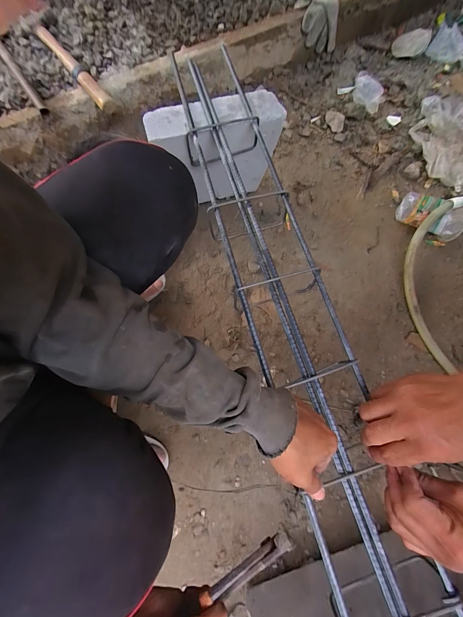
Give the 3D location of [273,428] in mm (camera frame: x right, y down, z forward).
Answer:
(41, 119, 257)

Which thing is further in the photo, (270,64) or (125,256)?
(270,64)

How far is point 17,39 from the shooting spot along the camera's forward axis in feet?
2.211

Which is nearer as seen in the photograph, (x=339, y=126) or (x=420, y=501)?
(x=420, y=501)

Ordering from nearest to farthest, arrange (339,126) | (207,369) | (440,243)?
(207,369) → (440,243) → (339,126)

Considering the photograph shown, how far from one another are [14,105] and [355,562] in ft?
4.097

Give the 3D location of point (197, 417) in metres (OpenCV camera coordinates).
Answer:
(-0.035, 0.111, 0.266)

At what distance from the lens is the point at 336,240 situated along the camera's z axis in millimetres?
662

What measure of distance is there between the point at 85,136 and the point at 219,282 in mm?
546

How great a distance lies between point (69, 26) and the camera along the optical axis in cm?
67.2

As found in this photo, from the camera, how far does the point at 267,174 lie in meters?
0.693

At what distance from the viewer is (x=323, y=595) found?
0.425 m

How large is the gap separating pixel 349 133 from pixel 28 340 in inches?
35.86

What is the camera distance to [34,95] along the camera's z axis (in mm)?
610

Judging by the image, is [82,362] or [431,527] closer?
[82,362]

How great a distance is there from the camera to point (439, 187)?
707mm

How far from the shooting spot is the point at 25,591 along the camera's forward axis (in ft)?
0.429

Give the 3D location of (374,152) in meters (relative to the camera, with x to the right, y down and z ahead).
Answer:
(0.412, -0.452, 0.732)

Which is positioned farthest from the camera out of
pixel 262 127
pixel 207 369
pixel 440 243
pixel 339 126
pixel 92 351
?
pixel 339 126

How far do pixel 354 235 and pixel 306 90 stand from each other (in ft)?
1.598

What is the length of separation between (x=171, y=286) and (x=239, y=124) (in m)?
0.365

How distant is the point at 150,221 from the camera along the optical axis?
244 millimetres

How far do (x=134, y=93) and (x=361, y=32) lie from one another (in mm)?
742
